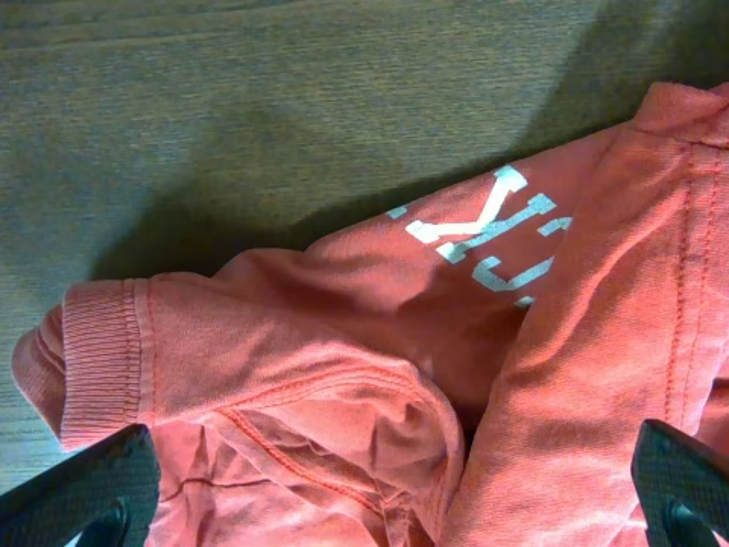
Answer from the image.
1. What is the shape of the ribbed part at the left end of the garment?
A short, wide band
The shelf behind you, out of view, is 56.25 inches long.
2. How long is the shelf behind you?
56.25 inches
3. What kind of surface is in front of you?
A dark wood-grain surface
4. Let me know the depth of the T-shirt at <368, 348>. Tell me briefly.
Looking through the camera, the T-shirt at <368, 348> is about 16.4 cm away.
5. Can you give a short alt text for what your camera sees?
A crumpled coral-red garment with pale lettering lies on a dark wood-grain surface.
